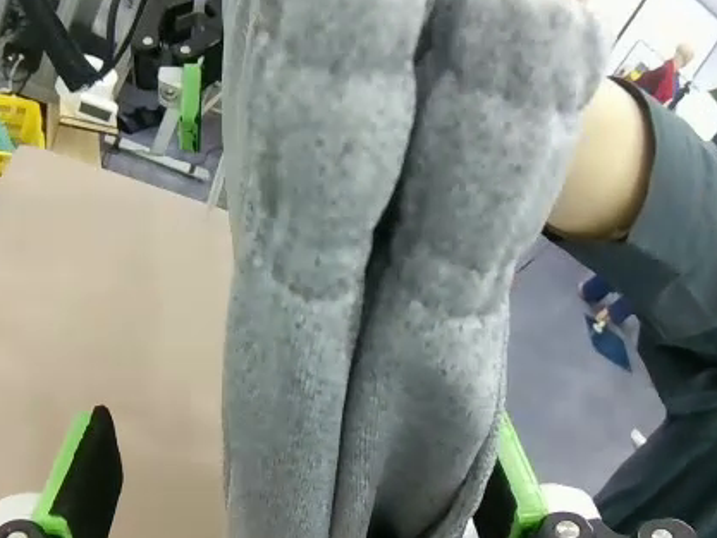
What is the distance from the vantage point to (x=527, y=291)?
3.248 m

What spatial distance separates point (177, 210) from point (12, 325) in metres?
0.336

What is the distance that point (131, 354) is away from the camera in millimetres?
648

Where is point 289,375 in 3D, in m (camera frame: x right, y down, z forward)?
(-0.010, 0.015, 0.089)

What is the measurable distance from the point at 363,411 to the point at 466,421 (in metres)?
0.016

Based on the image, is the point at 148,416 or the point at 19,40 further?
the point at 19,40

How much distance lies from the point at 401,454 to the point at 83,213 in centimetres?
76.0

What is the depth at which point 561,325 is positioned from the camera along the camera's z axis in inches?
125.25

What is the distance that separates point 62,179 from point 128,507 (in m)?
0.473

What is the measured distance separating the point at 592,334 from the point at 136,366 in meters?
3.078

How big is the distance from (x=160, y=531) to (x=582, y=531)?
519 millimetres

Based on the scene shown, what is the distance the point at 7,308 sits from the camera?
1.946ft

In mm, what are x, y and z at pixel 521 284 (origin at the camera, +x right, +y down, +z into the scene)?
(877, 85, 3283)

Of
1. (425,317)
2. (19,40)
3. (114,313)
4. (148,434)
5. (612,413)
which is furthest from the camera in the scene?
(612,413)

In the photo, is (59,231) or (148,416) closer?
(148,416)

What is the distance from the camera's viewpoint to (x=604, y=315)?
10.956 feet

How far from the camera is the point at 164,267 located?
771 millimetres

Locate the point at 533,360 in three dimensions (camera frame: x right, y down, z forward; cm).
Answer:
(81.4, 42.1, 280.6)

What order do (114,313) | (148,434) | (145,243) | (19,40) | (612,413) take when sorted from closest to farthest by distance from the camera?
(148,434) → (114,313) → (145,243) → (19,40) → (612,413)

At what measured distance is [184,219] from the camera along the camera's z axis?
862 millimetres

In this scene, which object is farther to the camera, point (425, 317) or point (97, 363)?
point (97, 363)

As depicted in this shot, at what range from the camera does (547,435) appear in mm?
2449

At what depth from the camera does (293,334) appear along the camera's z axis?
0.088m
